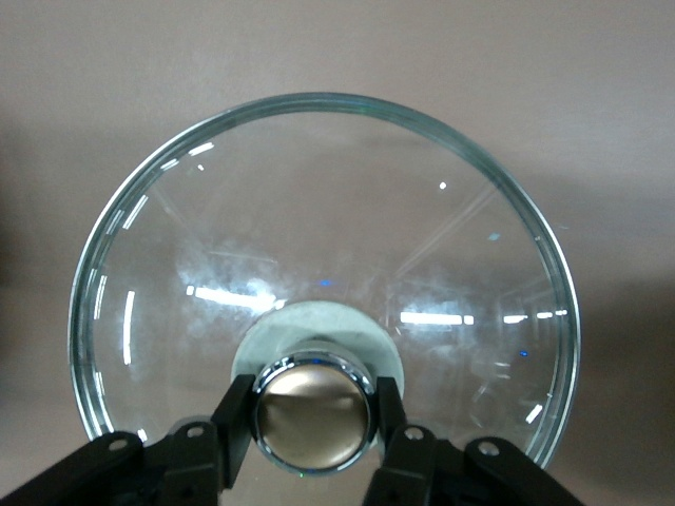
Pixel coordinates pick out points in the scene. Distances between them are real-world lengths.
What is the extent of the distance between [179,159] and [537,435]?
0.697ft

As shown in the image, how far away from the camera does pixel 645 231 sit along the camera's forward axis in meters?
0.325

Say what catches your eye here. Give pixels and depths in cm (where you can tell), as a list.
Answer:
- lid [317,254]
- tan knob [313,412]: 13.4 cm

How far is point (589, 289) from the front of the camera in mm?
341

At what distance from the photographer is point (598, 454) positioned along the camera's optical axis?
0.380 meters

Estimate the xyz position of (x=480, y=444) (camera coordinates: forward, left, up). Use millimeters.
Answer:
(110, -38, -51)

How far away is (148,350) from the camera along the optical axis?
0.217 metres

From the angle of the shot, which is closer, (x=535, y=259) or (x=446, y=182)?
(x=535, y=259)

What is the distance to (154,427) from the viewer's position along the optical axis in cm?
22.1

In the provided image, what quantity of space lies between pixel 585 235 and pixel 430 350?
171 mm

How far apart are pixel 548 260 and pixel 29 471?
0.566 m

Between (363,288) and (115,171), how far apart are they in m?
0.243

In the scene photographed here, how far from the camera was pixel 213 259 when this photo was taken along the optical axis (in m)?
0.221

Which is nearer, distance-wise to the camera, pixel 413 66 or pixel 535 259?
pixel 535 259

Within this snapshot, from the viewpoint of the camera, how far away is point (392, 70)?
0.312 meters

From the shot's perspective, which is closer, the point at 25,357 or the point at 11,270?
the point at 11,270

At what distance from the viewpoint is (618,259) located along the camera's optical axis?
0.333m

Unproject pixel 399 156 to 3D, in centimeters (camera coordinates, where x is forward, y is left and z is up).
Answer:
(28.8, -4.1, 7.1)
